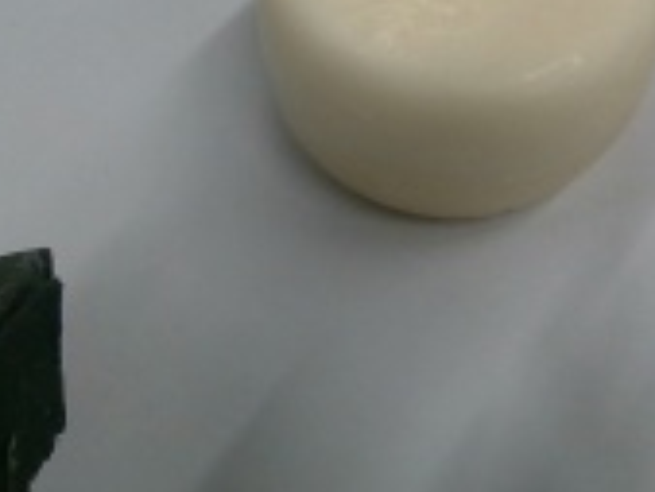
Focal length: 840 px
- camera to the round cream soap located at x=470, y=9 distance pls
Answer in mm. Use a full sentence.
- The round cream soap located at x=470, y=9 is at a depth of 122 millimetres.
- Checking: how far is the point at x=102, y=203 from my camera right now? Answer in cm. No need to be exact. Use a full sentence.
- From where the picture was taken, the point at x=102, y=203 is about 15 centimetres away.
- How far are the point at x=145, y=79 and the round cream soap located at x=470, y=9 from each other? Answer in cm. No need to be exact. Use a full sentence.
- The point at x=145, y=79 and the round cream soap located at x=470, y=9 sit about 7 centimetres from each other.
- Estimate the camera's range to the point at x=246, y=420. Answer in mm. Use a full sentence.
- Along the camera's viewing axis, the point at x=246, y=420 is 136 millimetres out.
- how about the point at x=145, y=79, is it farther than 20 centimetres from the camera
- no
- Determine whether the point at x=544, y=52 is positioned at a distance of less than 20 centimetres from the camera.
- yes
